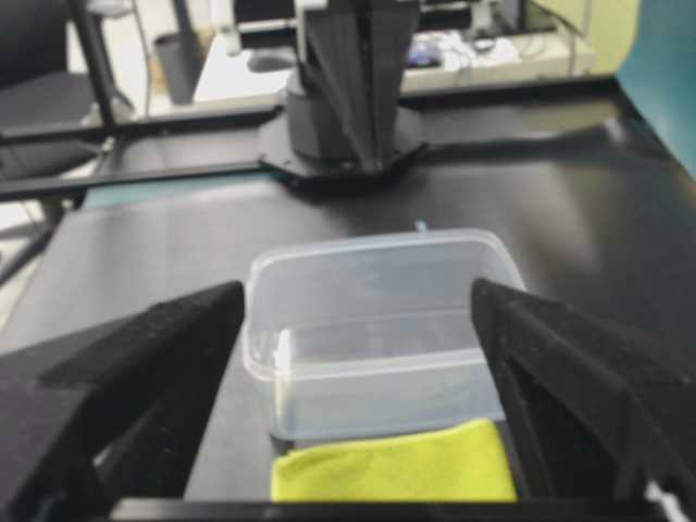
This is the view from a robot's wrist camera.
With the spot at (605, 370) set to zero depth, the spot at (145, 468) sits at 2.8 cm.
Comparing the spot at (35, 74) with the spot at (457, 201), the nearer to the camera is the spot at (457, 201).
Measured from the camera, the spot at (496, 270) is 55.1 cm away.
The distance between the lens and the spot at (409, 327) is 59.0 cm.
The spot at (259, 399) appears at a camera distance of 54.6 cm.
